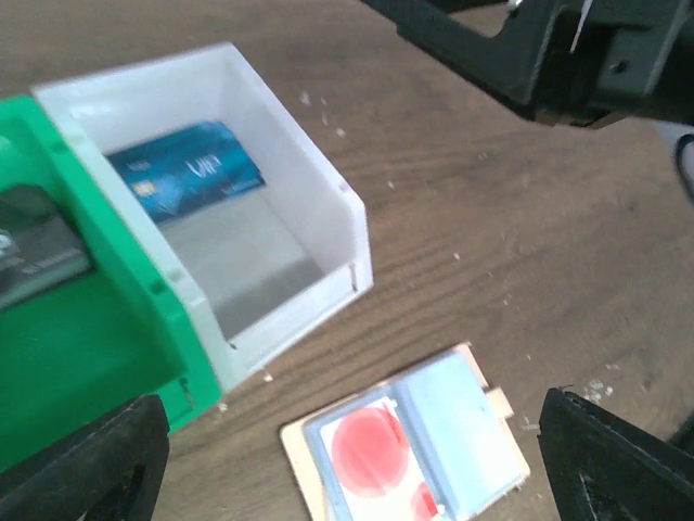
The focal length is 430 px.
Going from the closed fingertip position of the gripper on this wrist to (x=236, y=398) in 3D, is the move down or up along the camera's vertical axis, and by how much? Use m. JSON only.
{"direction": "down", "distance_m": 0.049}

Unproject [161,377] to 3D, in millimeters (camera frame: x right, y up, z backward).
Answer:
(-112, -67, -249)

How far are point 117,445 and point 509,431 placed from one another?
302 mm

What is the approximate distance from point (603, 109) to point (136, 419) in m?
0.14

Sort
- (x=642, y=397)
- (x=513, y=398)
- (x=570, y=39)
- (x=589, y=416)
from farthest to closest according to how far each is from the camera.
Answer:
1. (x=642, y=397)
2. (x=513, y=398)
3. (x=570, y=39)
4. (x=589, y=416)

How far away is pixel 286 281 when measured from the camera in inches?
12.09

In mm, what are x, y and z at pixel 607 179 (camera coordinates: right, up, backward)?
(306, 101, -502)

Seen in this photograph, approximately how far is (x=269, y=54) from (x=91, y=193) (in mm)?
255

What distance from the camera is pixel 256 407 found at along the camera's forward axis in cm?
26.5

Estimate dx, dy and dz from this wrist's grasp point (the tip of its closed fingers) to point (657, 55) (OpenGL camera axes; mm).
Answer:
(78, 88, -12)

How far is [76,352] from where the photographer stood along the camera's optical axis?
0.786 ft

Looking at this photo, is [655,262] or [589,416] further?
[655,262]

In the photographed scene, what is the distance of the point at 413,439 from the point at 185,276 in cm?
18.3

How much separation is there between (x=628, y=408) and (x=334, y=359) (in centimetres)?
27.3

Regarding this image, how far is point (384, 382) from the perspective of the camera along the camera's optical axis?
0.30 meters

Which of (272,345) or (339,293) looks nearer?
(272,345)

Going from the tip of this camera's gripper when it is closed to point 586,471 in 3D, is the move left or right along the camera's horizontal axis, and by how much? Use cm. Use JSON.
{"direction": "right", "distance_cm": 4.3}

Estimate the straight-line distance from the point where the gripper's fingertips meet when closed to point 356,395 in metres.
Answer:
0.20

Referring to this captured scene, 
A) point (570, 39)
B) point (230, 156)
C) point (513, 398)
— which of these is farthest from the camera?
point (513, 398)

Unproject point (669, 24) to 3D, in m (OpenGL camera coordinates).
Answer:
(0.080, 0.060, -0.106)

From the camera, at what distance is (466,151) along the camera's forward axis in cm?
43.4

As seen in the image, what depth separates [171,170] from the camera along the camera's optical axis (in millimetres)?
280

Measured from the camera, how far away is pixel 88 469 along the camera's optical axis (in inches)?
2.66

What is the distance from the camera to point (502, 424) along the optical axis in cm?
31.4

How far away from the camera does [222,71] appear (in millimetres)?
275

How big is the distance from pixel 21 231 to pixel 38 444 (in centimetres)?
11.3

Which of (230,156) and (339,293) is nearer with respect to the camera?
(339,293)
